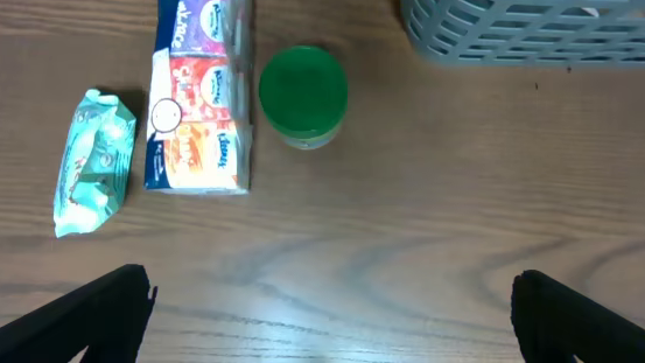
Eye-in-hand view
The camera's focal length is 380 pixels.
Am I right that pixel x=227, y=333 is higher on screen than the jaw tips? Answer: No.
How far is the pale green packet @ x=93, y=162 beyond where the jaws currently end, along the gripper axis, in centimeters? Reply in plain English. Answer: Looking down the gripper's axis, the fingertips are behind the pale green packet @ x=93, y=162 by 20.2 centimeters.
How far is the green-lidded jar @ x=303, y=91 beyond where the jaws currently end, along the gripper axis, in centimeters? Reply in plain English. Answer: Looking down the gripper's axis, the fingertips are behind the green-lidded jar @ x=303, y=91 by 19.7 centimeters.
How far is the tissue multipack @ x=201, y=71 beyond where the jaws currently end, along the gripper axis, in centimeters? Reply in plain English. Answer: Looking down the gripper's axis, the fingertips are behind the tissue multipack @ x=201, y=71 by 22.7 centimeters.
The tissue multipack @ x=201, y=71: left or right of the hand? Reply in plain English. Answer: To grasp the tissue multipack @ x=201, y=71, the jaws have to slide left.
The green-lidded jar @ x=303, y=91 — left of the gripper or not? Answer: yes
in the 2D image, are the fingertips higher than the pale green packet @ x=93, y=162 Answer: No.
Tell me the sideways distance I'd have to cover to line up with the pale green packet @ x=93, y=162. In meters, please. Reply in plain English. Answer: Centering the tool tip on the pale green packet @ x=93, y=162 calls for a sideways translation of 0.195 meters left.
